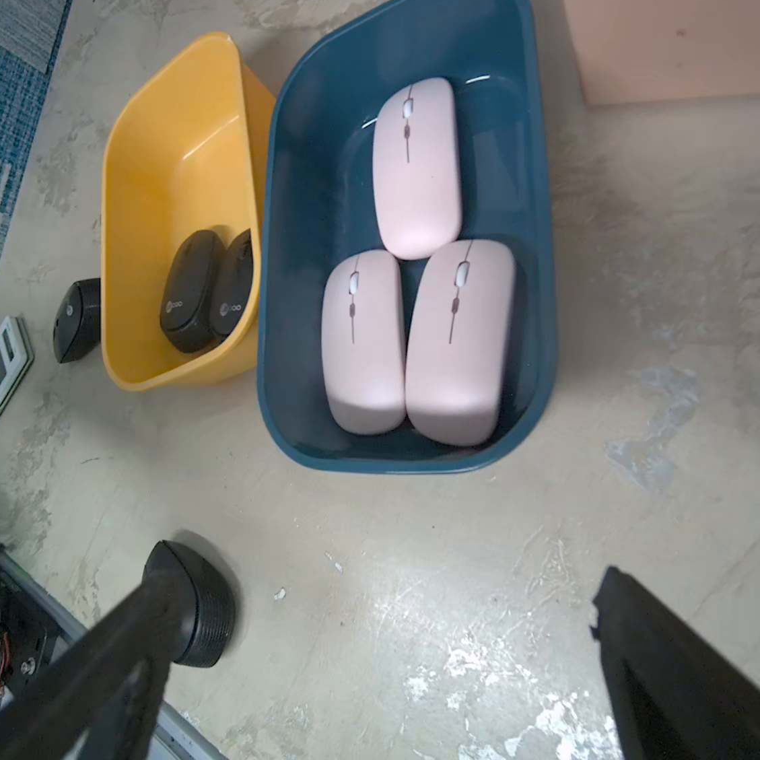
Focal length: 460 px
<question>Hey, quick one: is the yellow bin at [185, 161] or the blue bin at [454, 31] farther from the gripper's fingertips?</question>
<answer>The yellow bin.</answer>
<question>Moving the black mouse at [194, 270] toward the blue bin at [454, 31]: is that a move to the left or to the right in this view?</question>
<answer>Right.</answer>
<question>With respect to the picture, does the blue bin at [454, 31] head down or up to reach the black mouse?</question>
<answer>Down.</answer>
